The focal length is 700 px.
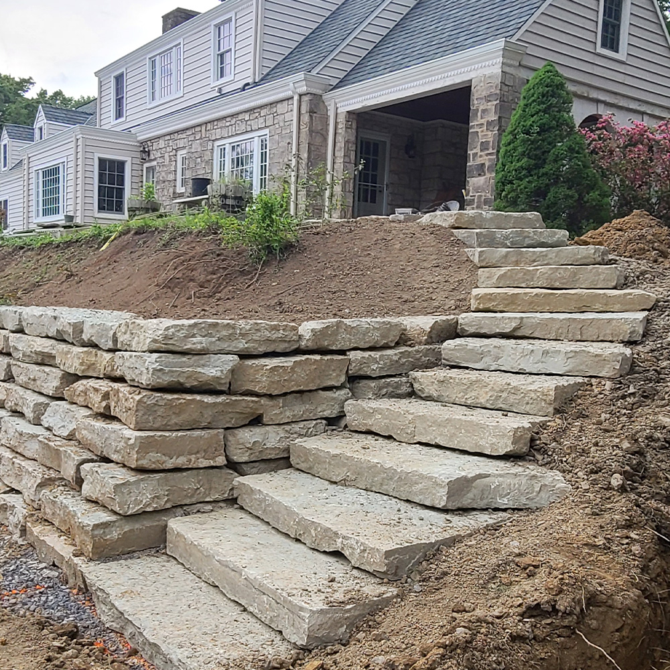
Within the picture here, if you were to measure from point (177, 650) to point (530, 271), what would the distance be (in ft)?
10.8

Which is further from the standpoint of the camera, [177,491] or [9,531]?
[9,531]

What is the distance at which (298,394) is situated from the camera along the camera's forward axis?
364 centimetres

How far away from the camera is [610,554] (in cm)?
254

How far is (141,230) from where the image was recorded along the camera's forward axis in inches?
319

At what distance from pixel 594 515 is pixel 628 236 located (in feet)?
10.2

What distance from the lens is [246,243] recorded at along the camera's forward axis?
621cm

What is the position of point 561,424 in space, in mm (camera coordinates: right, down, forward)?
(1032, 407, 3205)

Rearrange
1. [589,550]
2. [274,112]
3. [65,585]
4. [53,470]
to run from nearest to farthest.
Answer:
[589,550] < [65,585] < [53,470] < [274,112]

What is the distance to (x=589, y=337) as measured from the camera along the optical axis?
3846 mm

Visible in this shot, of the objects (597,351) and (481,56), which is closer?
(597,351)

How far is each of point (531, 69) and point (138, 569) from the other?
8.58 metres

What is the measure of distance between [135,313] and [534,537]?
354cm

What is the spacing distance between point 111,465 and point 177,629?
3.36 feet

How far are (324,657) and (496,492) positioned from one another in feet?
3.28

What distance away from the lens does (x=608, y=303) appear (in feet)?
13.4

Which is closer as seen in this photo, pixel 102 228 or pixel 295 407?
pixel 295 407

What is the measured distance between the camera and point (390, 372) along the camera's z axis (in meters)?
3.98

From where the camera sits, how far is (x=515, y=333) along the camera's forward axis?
4.15 metres

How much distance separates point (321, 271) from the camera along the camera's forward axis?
5680 millimetres

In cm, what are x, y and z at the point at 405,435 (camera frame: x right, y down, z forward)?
(35, 50, 347)

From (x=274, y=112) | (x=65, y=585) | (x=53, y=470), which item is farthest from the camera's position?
(x=274, y=112)

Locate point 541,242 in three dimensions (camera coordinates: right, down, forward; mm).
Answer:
(1705, -762, 5828)
